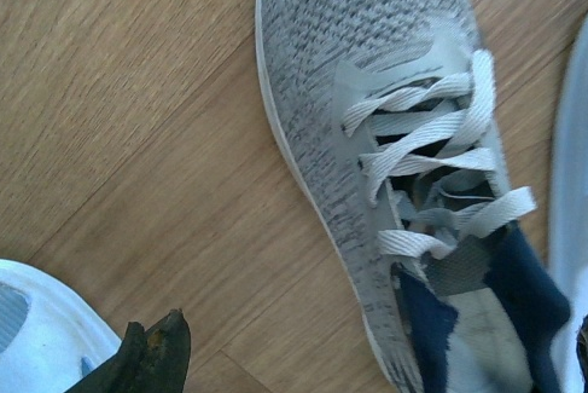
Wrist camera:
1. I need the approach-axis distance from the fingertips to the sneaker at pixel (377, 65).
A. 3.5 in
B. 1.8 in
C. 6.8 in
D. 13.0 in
A
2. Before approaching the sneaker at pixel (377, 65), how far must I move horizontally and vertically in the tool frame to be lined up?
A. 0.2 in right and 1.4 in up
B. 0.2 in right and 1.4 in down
A
